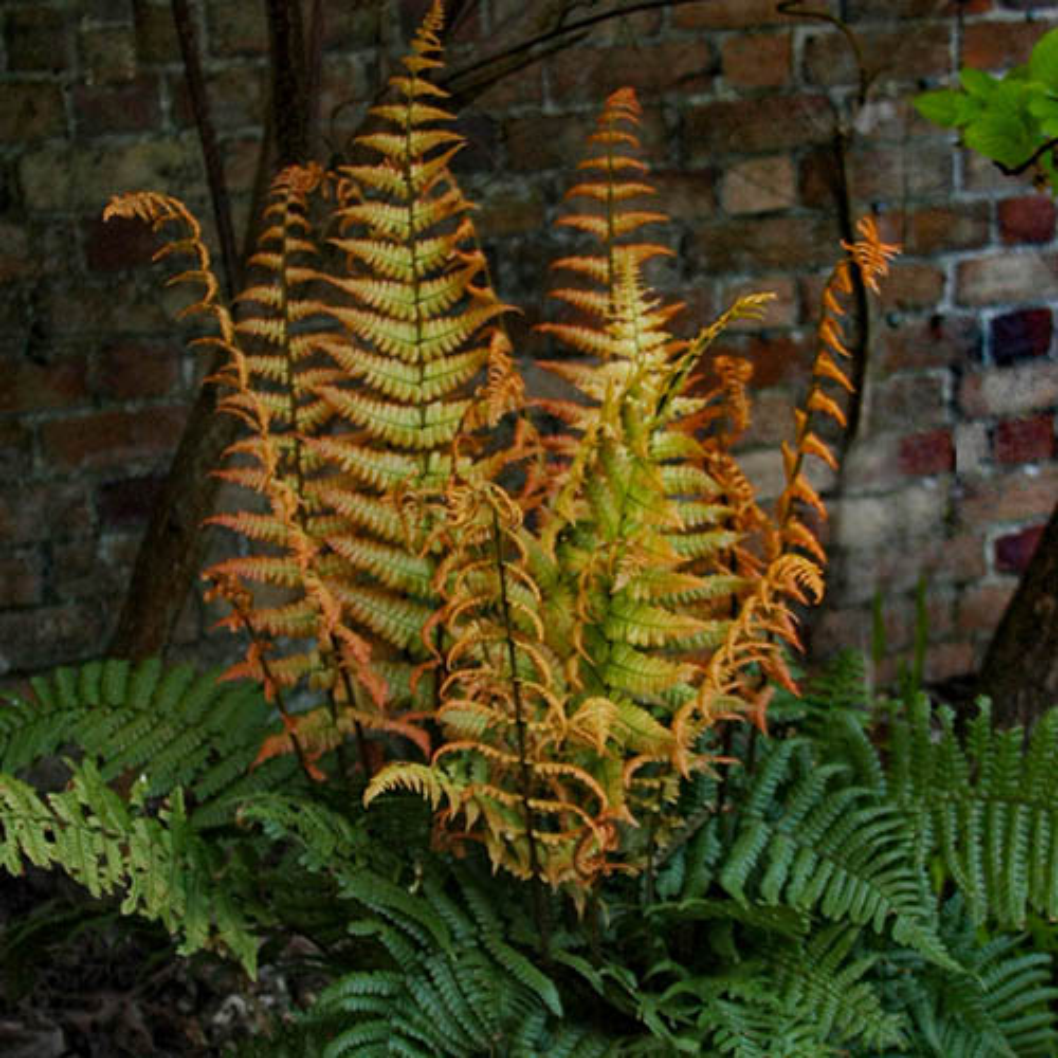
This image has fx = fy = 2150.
The estimated length of the red brick located at (629, 70) is 0.21 m.
Looking through the camera, the weathered brick located at (108, 172) is about 2.71 m away.
Going straight from the fern stem located at (523, 743) to the red brick located at (629, 70) covers 1.15 m.
Physically, the fern stem located at (523, 743) is about 0.44 m in length.
The red brick located at (629, 70) lies at roughly 2.80 m from the camera.
The real-world length of the weathered brick located at (108, 172) comes to approximately 0.23 m.
